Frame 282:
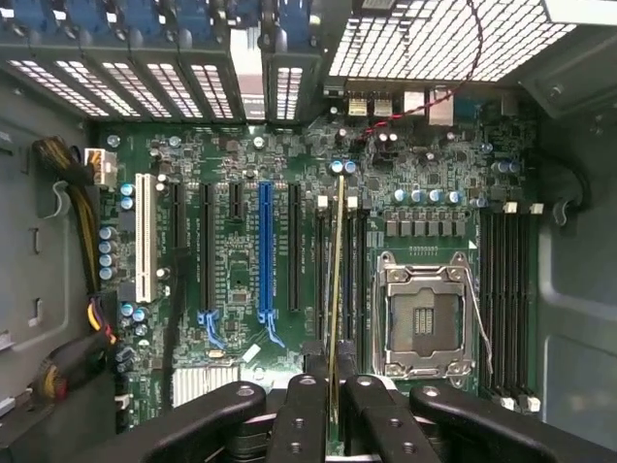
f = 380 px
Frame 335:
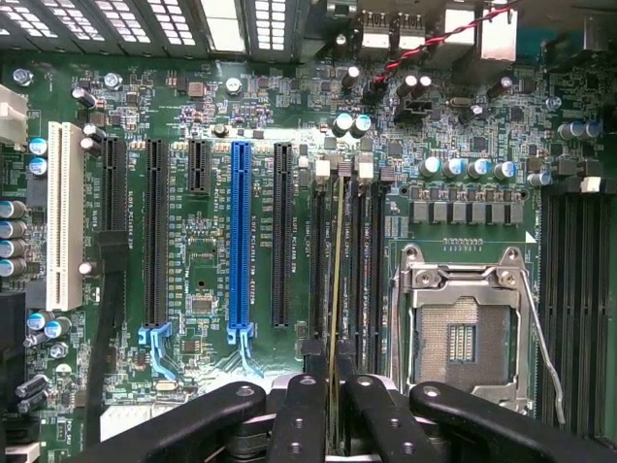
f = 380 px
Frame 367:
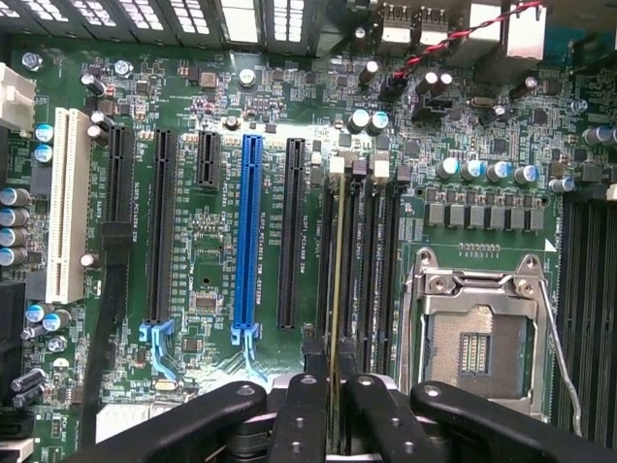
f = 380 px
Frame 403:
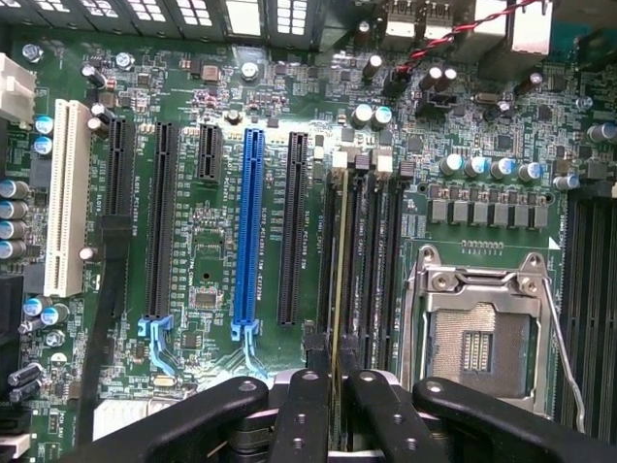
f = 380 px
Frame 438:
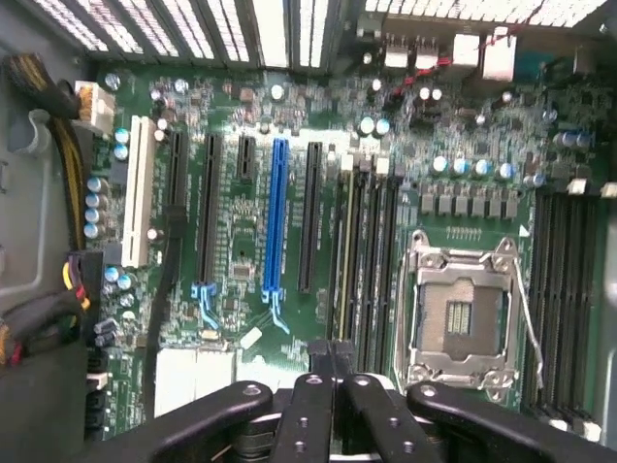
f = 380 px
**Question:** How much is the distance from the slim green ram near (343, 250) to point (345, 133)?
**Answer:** 0.072 metres

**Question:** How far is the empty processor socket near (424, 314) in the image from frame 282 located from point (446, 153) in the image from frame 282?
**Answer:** 0.121 metres

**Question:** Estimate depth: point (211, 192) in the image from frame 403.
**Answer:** 0.184 metres

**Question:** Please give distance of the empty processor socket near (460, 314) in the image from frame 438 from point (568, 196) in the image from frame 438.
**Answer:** 0.097 metres

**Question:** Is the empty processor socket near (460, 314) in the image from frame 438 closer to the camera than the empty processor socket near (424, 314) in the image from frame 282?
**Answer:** yes

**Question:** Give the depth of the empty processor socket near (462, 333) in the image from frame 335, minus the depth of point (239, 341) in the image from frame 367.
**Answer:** 0.029 metres

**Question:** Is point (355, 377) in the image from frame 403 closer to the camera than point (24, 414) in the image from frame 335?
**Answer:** yes

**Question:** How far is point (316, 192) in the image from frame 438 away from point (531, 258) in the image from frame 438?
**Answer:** 0.142 metres

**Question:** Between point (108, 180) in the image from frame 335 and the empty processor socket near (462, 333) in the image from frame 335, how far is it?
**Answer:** 0.194 metres

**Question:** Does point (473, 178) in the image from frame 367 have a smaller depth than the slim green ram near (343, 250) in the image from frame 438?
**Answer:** yes

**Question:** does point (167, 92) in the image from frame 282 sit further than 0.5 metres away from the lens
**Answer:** no

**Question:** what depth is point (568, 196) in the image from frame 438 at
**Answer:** 0.231 metres

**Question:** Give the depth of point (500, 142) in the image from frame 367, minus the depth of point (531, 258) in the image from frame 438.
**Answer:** -0.044 metres

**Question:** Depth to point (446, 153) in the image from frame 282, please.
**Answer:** 0.287 metres

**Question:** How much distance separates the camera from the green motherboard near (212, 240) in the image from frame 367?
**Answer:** 0.185 metres

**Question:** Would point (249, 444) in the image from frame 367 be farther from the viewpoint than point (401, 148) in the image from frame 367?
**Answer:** no

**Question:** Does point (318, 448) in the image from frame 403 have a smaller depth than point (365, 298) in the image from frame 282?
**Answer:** yes

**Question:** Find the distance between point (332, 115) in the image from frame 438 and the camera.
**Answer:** 0.237 metres

